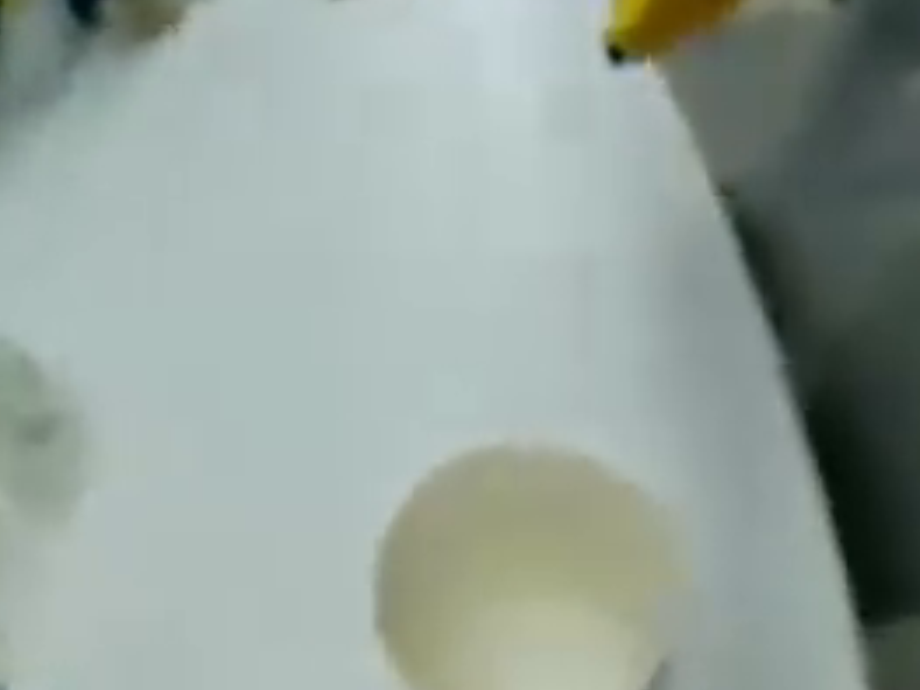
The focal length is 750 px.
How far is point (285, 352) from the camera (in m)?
0.342
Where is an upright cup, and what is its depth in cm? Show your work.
Pixel: (526, 597)
Edge pixels: (376, 590), (680, 590)
Span in the image = 680 - 376 = 304 px
Real span ≈ 6.8 cm
Depth = focal length × real span / span in the image = 750 × 6.8 / 304 = 16.8 cm
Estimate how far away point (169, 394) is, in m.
0.337
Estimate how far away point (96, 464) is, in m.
0.321
